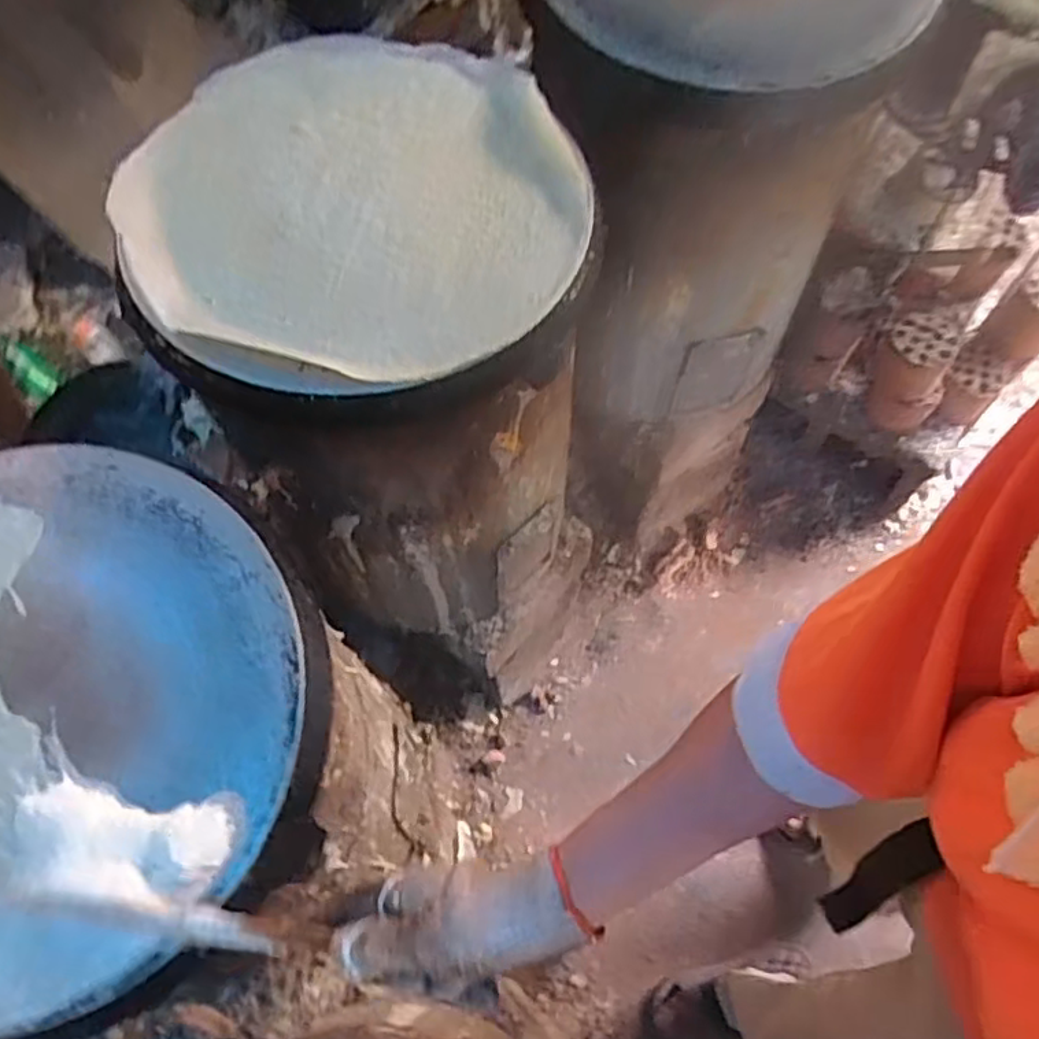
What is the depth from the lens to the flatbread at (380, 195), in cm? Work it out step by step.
Opposite edges: (104, 210), (595, 210)
True span across the line of sight ≈ 38.9 cm
Span in the image = 595 - 104 = 491 px
Focal length ≈ 800 px
Depth = focal length * true span / span in the image = 800 * 38.9 / 491 = 63.4 cm
